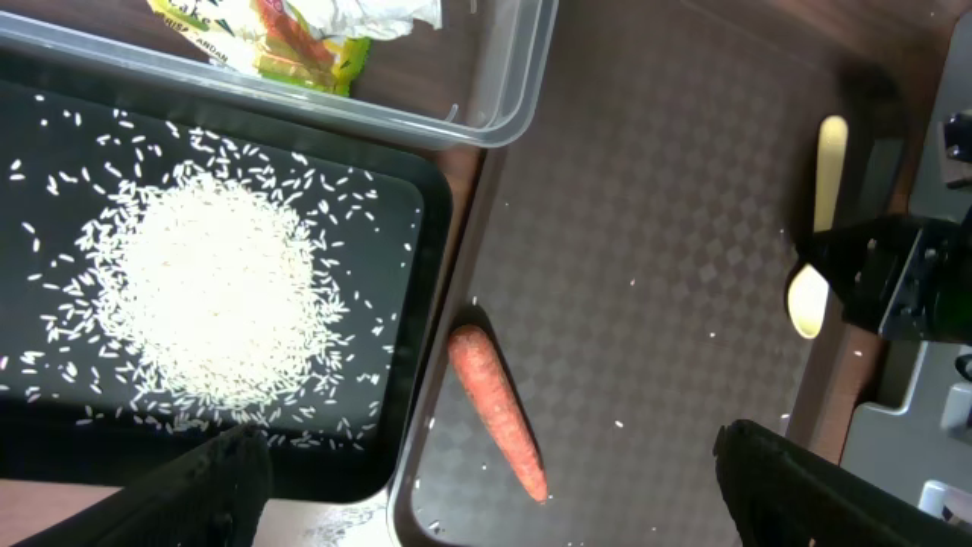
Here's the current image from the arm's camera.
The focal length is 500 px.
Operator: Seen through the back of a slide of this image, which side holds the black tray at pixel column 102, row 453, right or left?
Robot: Right.
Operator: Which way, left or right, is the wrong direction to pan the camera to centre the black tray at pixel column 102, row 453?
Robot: Right.
